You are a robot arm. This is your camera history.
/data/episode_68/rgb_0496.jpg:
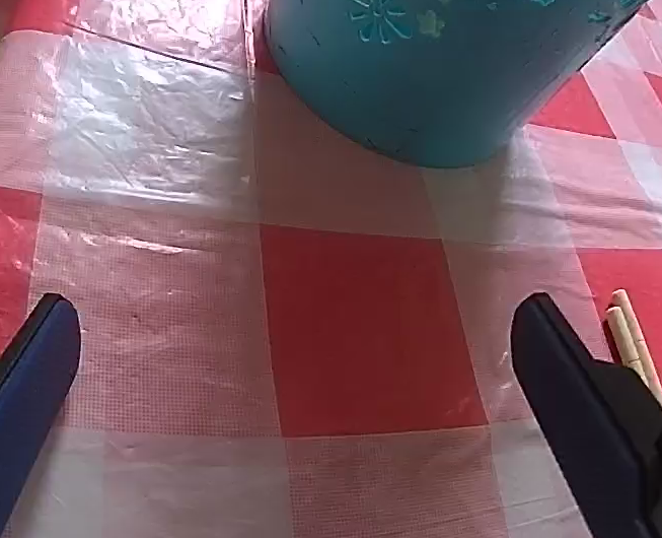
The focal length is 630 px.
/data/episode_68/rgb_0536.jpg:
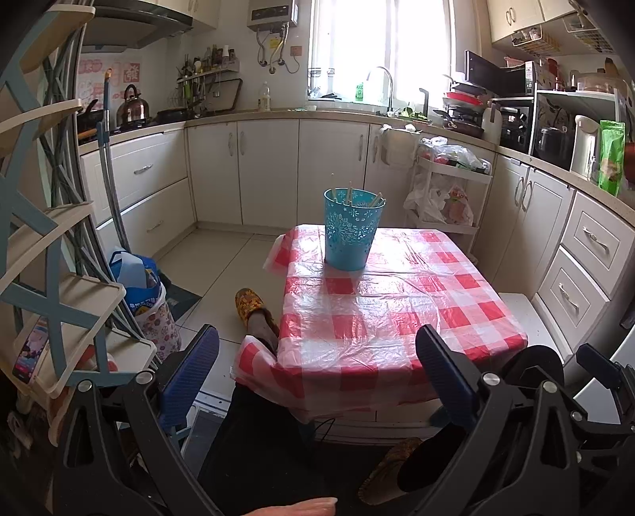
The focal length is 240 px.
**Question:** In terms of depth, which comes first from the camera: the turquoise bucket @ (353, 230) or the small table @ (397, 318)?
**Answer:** The small table is nearer the lens.

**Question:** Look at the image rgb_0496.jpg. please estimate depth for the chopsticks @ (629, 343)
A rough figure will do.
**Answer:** Roughly 7 inches.

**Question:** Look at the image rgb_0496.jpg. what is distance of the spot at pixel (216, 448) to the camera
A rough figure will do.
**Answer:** 5 inches or so.

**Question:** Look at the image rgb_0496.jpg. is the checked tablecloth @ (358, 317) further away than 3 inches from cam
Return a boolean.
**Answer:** true

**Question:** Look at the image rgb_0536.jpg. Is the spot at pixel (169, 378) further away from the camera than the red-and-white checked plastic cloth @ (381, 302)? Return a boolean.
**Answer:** false

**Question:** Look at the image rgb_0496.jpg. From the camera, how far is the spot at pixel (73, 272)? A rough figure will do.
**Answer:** The depth is 5 inches.

